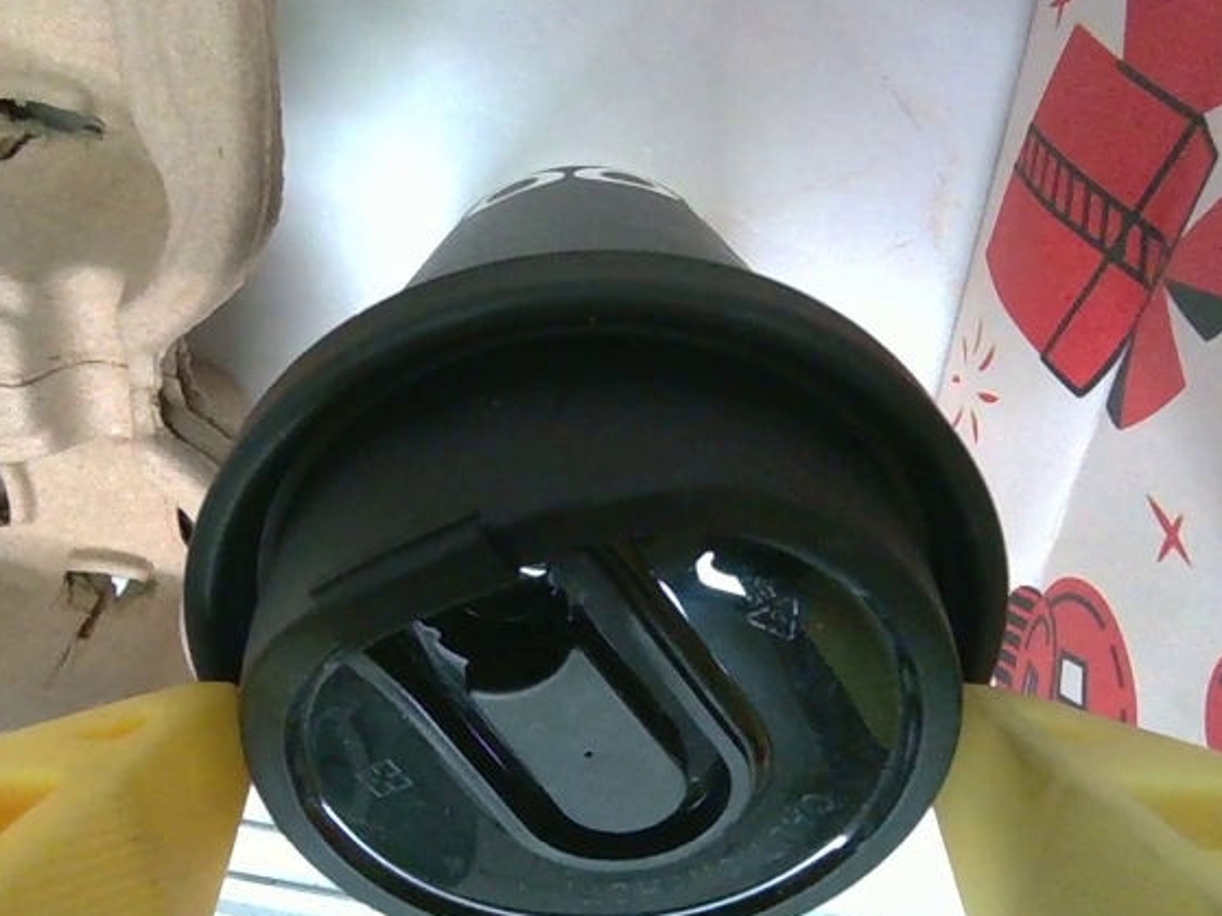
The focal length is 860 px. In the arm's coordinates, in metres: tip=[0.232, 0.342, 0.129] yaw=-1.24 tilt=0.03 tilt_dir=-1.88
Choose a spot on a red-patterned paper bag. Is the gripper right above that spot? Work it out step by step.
Red-patterned paper bag: pixel (1153, 291)
Spot straight below the gripper: (591, 729)
Error right in the image ~ 0.084 m
Error up in the image ~ 0.031 m
Image right, in the arm's axes = (cos(yaw), sin(yaw)) = (cos(-1.24), sin(-1.24)) = (0.325, -0.946)
Image up, in the arm's axes = (-sin(yaw), cos(yaw)) = (0.946, 0.325)
Move = error right * image right + error up * image up = 0.084 * (0.325, -0.946) + 0.031 * (0.946, 0.325) = (0.057, -0.069) m
New position = tip + move = (0.232, 0.342) + (0.057, -0.069) = (0.289, 0.273) m
Distance to move = sqrt(0.057**2 + (-0.069)**2) = 0.089 m
Lined up (within 0.02 m)? 0.089 >= 0.02, so no
